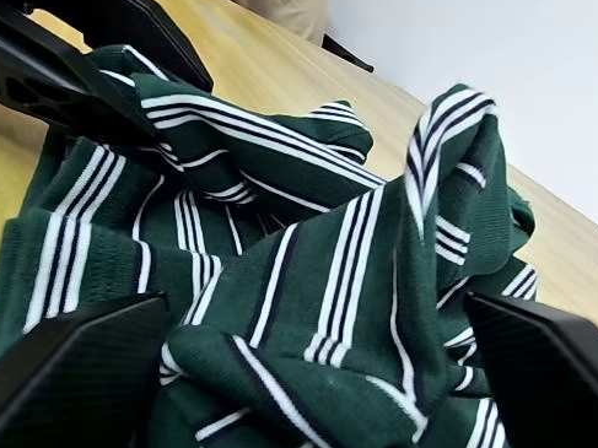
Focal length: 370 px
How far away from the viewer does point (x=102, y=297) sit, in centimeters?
11.0

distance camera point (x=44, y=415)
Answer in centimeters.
5.6

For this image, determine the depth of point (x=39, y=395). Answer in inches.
2.2

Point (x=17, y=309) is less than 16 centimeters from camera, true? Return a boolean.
true

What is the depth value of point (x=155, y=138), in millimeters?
150

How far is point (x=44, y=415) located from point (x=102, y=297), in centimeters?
5.7

